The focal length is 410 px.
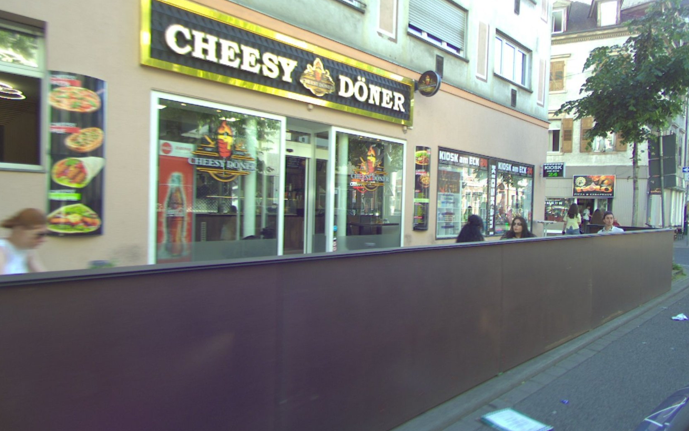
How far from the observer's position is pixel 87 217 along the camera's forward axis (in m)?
5.14

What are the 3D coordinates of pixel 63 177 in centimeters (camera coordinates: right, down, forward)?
(-348, -45, 496)

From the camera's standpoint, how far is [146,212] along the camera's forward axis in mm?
5752

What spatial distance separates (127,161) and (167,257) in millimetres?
1430

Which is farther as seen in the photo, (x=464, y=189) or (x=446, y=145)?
(x=464, y=189)

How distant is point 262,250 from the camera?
7.18 meters

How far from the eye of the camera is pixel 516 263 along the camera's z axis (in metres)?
4.03

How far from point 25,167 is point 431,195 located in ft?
27.0

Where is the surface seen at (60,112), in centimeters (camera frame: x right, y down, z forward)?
(-348, -122, 490)

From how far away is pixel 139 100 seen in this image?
221 inches

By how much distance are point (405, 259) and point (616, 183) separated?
2176 centimetres

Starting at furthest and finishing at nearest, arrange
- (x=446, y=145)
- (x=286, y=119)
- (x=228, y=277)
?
(x=446, y=145)
(x=286, y=119)
(x=228, y=277)

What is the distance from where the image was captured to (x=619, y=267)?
20.4 ft

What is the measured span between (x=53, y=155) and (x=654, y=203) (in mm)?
30086

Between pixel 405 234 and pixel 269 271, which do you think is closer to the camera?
pixel 269 271

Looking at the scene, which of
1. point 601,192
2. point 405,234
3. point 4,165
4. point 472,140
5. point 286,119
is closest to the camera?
point 4,165

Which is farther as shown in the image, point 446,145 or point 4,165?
point 446,145

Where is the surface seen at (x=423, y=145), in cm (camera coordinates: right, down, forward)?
(187, -160, 995)

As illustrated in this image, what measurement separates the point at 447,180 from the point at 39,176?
8.83 metres

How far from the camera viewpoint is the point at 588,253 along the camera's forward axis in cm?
541

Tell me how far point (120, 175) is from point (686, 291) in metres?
10.6

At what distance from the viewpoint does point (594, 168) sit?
85.2 ft

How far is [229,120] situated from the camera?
6.46 m
